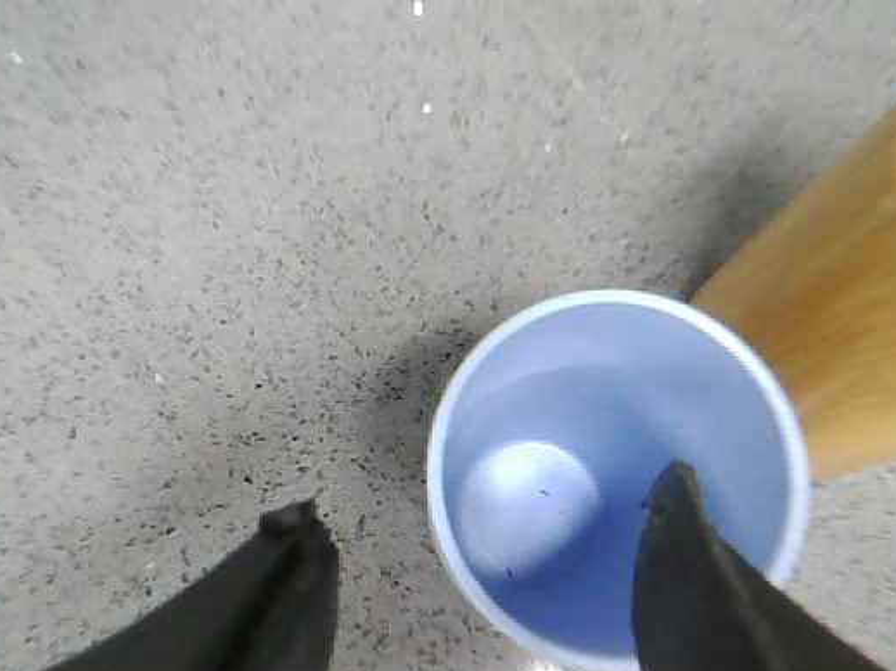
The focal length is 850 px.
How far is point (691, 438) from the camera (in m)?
0.212
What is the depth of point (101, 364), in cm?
26.6
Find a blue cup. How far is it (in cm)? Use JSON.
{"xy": [597, 388], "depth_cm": 22.9}
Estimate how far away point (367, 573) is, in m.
0.261
